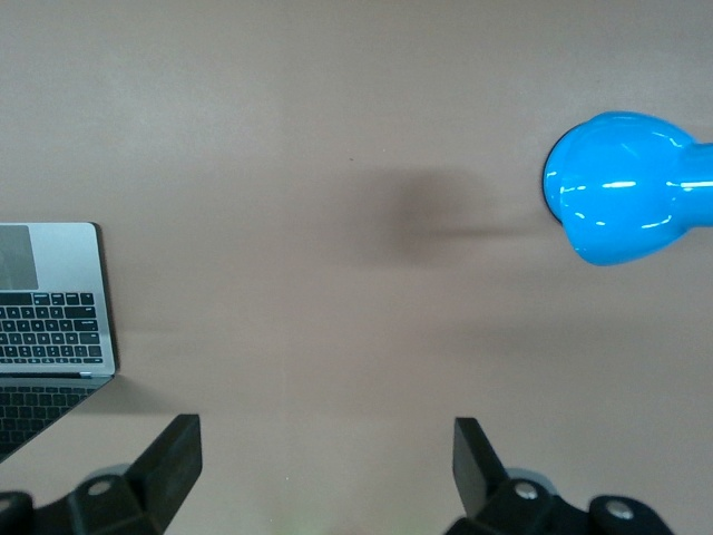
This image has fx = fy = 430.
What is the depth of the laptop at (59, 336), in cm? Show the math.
Real span: about 23.9 cm
Opposite edges: (59, 223), (59, 418)
Span in pixels = 418 - 223 = 195 px
Distance from the camera = focal length * real span / span in pixels = 430 * 23.9 / 195 = 52.7 cm
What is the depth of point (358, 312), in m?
0.578
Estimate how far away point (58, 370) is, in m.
0.588
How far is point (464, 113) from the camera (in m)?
0.524
